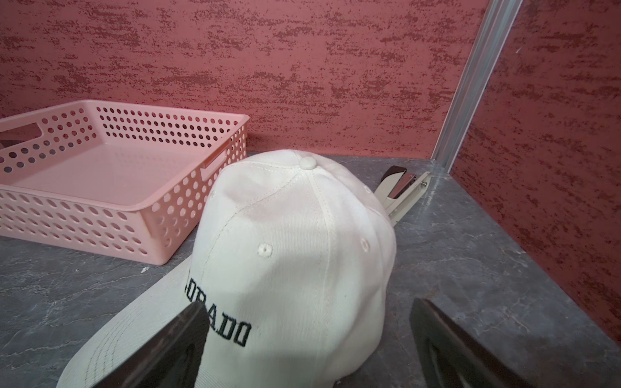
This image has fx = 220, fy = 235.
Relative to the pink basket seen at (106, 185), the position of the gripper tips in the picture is lower.
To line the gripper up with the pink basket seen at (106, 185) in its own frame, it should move 0.309 m left and 0.055 m down.
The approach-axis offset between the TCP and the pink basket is 0.236 m.
